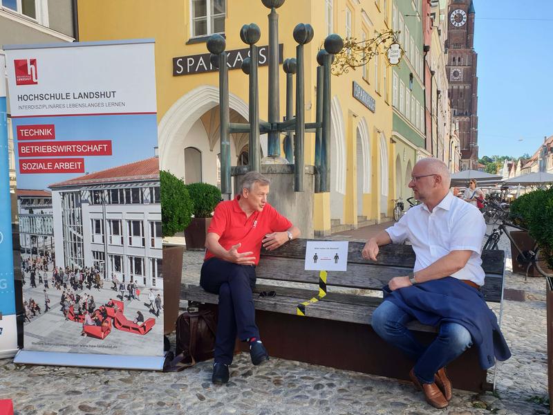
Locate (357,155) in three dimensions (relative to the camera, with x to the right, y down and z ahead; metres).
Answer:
(3.20, -2.03, 19.20)

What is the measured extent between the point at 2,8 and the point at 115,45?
33.5 feet

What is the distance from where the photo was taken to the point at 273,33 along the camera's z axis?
5.53 m

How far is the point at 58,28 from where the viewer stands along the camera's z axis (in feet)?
45.1

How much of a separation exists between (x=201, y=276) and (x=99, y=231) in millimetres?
826

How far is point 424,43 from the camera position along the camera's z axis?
3347 centimetres

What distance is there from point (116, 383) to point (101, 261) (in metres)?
0.86

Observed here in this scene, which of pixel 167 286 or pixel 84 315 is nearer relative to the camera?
pixel 84 315

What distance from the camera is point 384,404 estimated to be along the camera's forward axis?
305 cm

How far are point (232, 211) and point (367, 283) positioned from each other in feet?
3.78

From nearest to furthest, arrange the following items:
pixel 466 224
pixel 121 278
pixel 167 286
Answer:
pixel 466 224 < pixel 121 278 < pixel 167 286

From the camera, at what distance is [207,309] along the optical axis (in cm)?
391

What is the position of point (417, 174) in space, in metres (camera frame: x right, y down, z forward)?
(0.92, -0.21, 3.18)

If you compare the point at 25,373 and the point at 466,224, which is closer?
the point at 466,224

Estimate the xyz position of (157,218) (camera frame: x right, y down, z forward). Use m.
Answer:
(-0.85, 0.08, 3.46)

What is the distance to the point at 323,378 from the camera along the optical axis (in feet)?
11.4

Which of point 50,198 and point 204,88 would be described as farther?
point 204,88

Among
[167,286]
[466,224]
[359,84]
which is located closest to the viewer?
[466,224]

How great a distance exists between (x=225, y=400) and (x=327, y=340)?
3.03 feet

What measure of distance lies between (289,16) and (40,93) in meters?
9.55

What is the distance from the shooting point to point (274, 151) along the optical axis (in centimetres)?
598

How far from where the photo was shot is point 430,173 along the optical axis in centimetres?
314

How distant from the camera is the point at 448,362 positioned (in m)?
2.85
